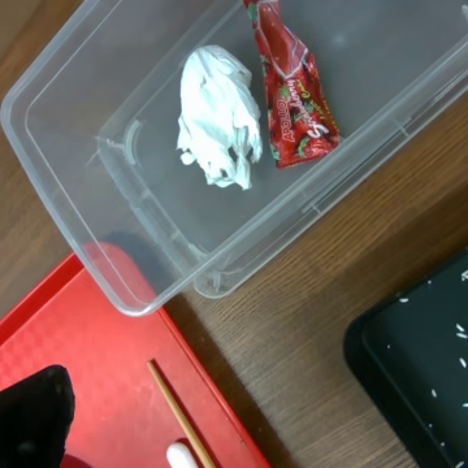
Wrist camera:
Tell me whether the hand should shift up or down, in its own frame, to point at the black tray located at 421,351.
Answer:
down
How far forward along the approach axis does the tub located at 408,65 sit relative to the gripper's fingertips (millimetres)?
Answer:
255 millimetres
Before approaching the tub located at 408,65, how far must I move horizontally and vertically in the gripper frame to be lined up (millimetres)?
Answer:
right 95 millimetres and up 55 millimetres
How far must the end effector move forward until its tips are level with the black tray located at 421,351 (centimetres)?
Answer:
16.8 centimetres
